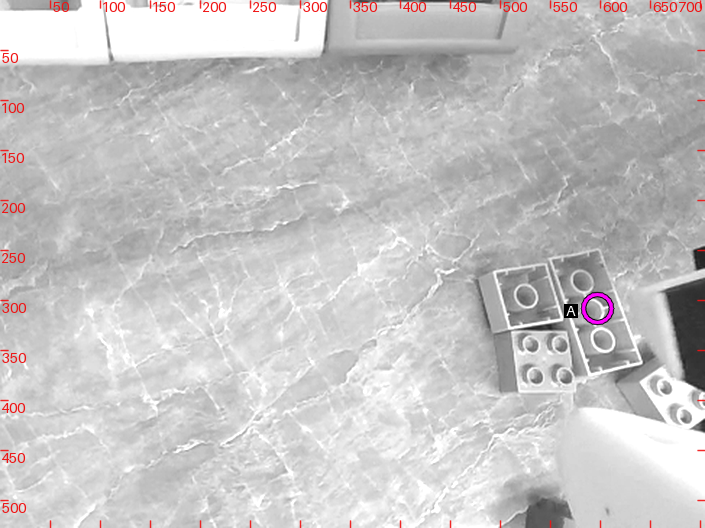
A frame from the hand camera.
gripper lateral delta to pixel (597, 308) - 6.8 in right
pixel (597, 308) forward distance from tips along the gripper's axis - 7.4 in
